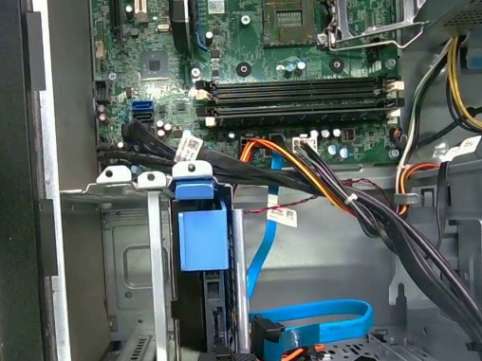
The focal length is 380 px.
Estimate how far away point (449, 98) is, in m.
0.283
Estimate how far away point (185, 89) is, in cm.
30.2
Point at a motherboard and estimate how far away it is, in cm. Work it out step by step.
Pixel: (227, 69)
Edges: (95, 79), (398, 79)
Span in the image = 398 - 95 = 303 px
True span ~ 23.7 cm
Distance from the camera = focal length * true span / span in the image = 380 * 23.7 / 303 = 29.7 cm
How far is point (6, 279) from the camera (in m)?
0.150
